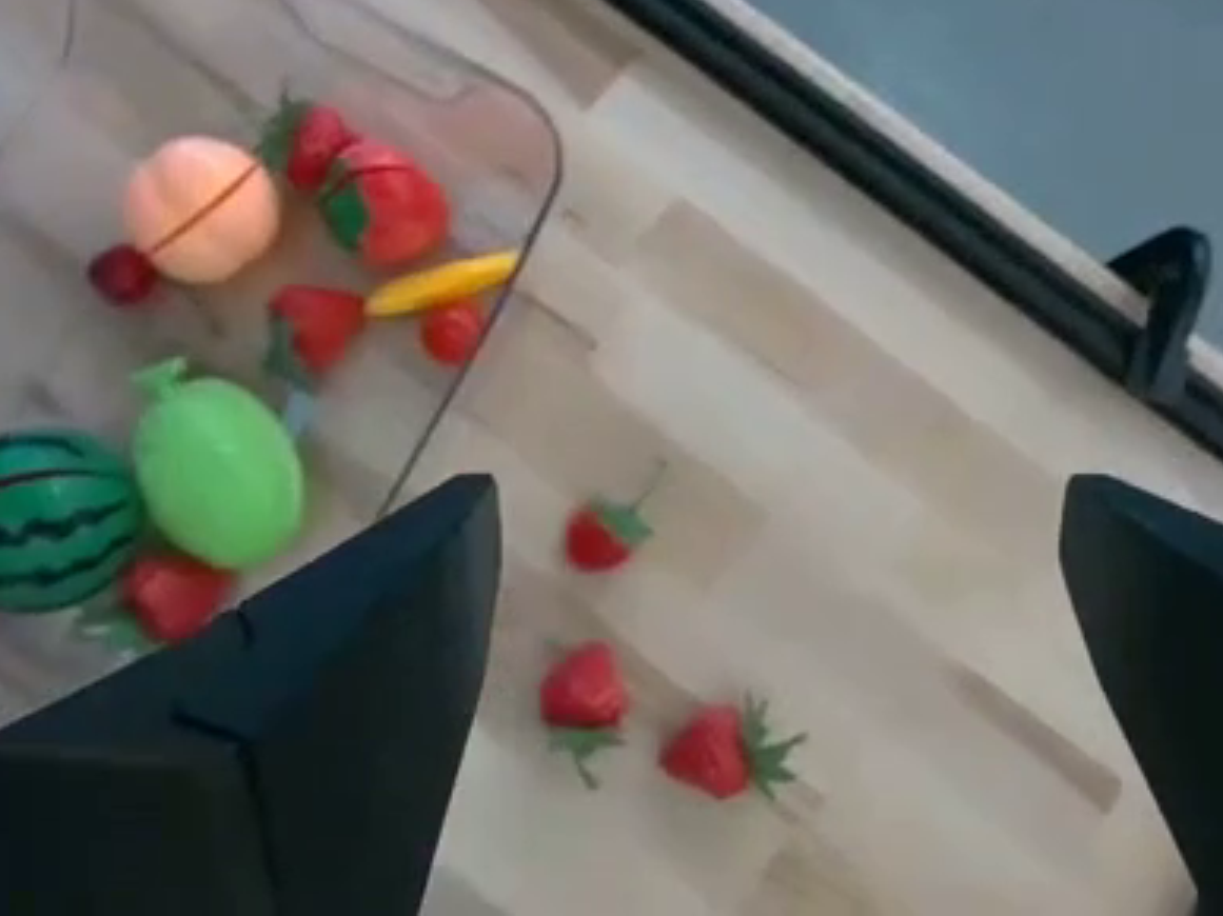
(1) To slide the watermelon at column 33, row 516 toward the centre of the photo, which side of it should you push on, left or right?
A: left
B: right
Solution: A
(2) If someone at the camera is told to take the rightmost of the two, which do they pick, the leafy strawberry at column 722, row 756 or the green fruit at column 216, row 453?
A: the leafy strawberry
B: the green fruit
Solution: A
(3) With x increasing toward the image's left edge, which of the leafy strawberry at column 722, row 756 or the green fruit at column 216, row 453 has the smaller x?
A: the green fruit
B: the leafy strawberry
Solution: B
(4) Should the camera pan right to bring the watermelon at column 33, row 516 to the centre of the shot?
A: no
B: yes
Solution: A
